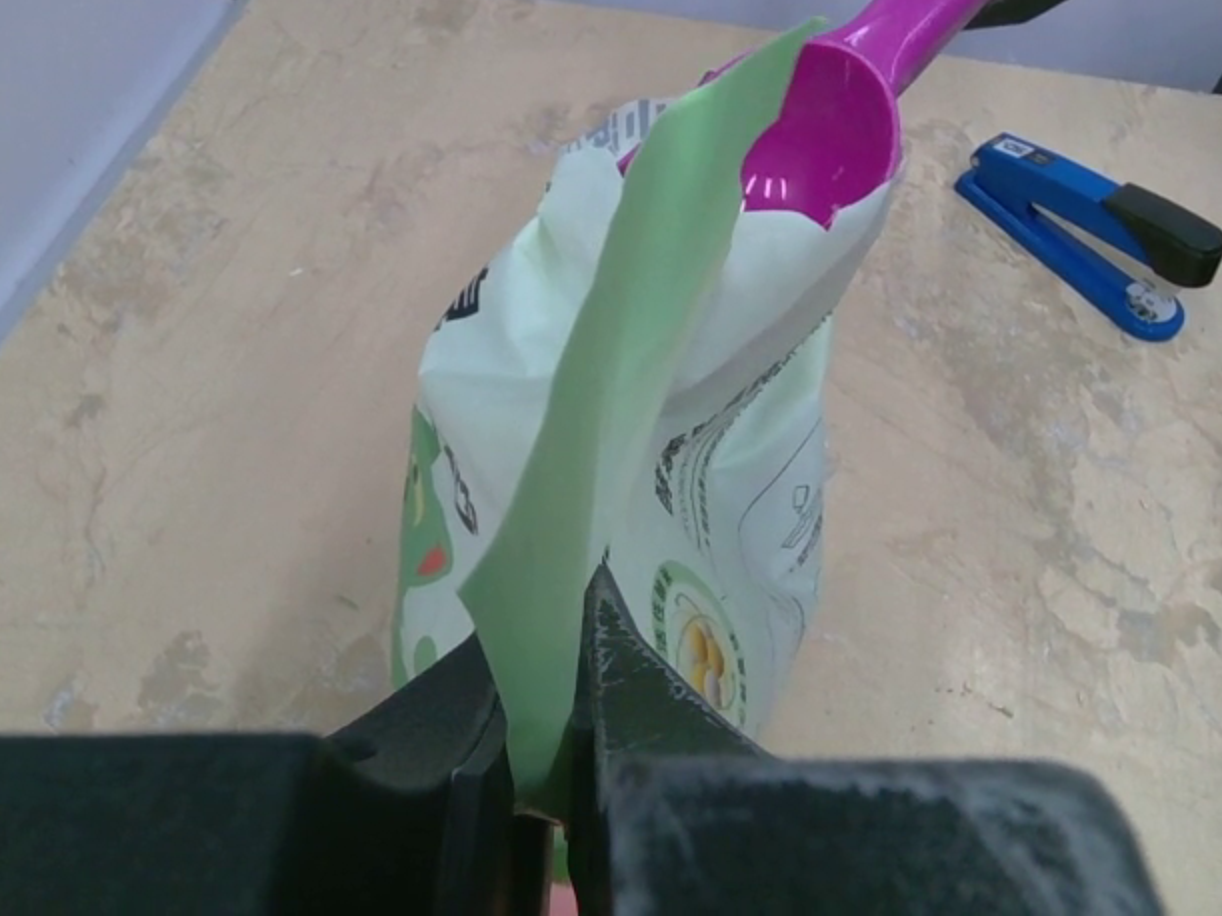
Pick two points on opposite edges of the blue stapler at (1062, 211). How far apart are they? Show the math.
Actual size ≈ 14.1 cm
Edges: (972, 156), (1185, 287)
Size in the image = √((1185 − 972)² + (287 − 156)²) = 250 px
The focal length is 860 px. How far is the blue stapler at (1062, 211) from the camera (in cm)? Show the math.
Distance from the camera = focal length × actual size / size in the image = 860 × 14.1 / 250 = 48.5 cm
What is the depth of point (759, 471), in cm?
26.2
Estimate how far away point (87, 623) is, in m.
0.400
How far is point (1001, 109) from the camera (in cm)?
57.3
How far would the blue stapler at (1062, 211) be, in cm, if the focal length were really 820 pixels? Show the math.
Distance from the camera = focal length × actual size / size in the image = 820 × 14.1 / 250 = 46.2 cm
